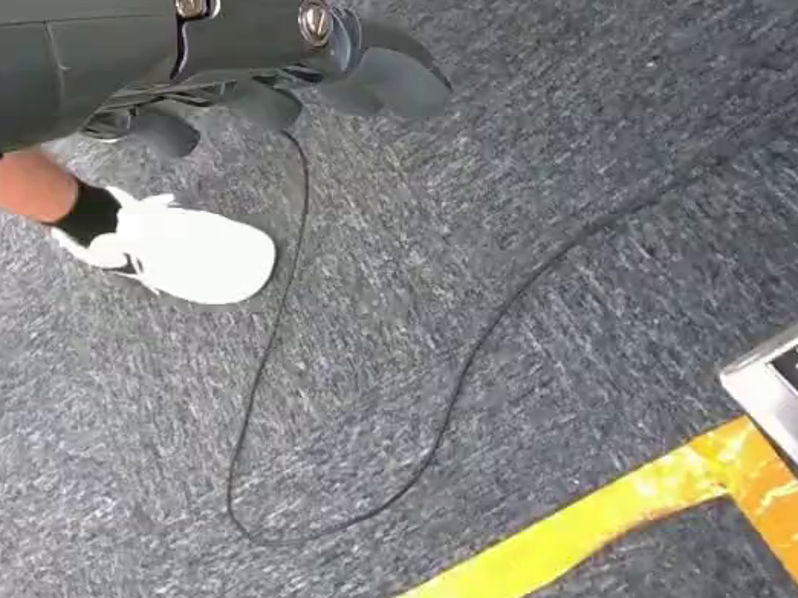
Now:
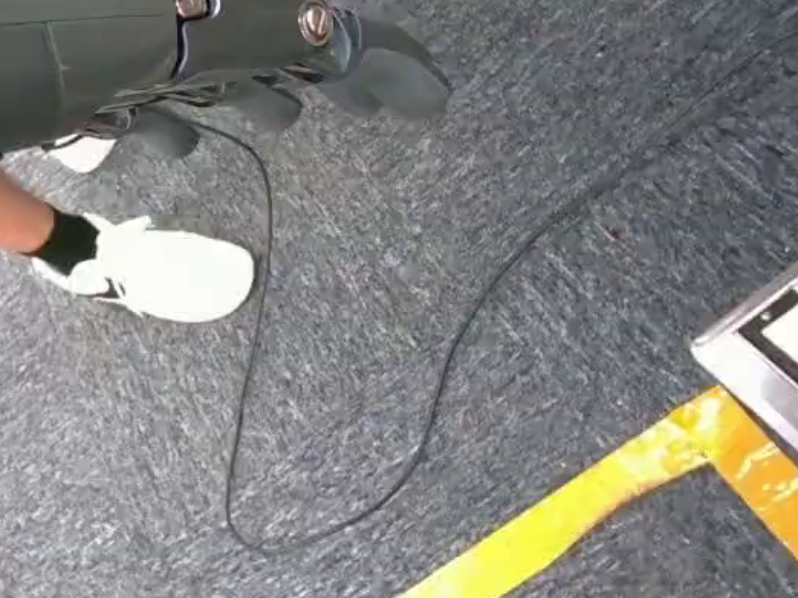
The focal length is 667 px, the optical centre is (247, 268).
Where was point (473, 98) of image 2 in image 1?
[514, 99]
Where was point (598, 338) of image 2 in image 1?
[623, 357]
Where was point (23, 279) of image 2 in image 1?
[40, 245]
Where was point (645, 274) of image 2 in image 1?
[679, 295]
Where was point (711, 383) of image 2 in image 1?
[738, 413]
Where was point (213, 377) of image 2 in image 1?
[225, 361]
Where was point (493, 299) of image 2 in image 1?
[518, 307]
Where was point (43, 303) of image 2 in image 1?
[58, 272]
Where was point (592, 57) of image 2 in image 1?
[643, 66]
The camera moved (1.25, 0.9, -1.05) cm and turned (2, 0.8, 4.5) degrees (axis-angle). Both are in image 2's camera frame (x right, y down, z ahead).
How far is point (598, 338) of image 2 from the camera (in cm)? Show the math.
Same point in image 1: (623, 357)
Lens distortion: small
With the camera's turn undone = (623, 357) rotated by (-2, -0.8, -4.5) degrees = (619, 351)
Shift in x = 619 − 598 = 21 px
Pixels from centre = 619 − 247 = 372 px
Depth = (focal length × move right − pixels from centre × move ahead) ÷ shift = (667 × 1.25 − 372 × (-1.05)) ÷ 21 = (833.75 − (-390.6)) ÷ 21 = 1224.35 ÷ 21 = 58.3 cm
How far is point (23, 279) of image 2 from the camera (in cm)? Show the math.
Same point in image 1: (40, 245)
Lens distortion: small
With the camera's turn undone = (40, 245) rotated by (-2, -0.8, -4.5) degrees = (30, 285)
Shift in x = 30 − 23 = 7 px, too small to triangulate
Depth by eye ≈ 100.4 cm
